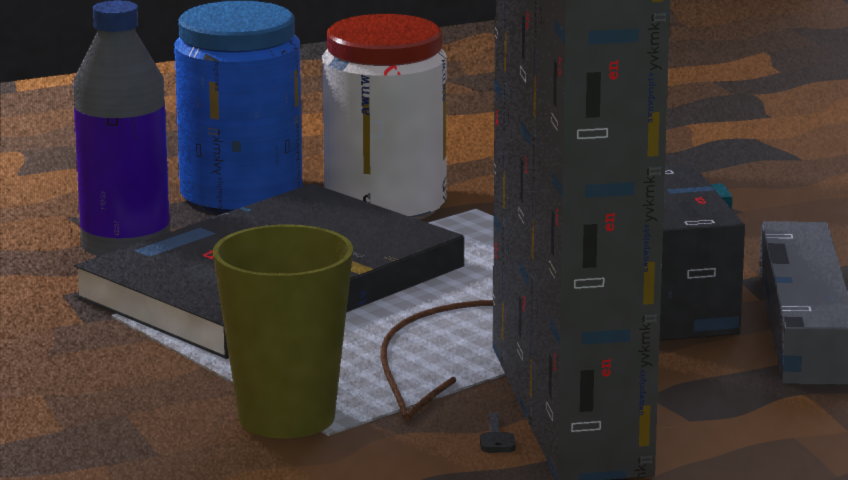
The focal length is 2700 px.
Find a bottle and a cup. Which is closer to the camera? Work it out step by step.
Bottle: at (120, 136), depth ≈ 182.3 cm
Cup: at (284, 324), depth ≈ 154.8 cm
Depths: 154.8 < 182.3
Closer to the camera: cup
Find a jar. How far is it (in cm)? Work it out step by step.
Location: (386, 112)
Endpoints: (384, 14), (384, 207)
Span in pixels = 207 - 14 = 193 px
Real span ≈ 14.0 cm
Depth = focal length · real span / span in pixels = 2700 · 14.0 / 193 = 195.9 cm
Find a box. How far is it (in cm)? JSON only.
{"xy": [805, 302], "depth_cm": 168.0}
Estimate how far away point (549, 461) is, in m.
1.544
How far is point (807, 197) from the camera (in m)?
1.965
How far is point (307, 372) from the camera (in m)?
1.566
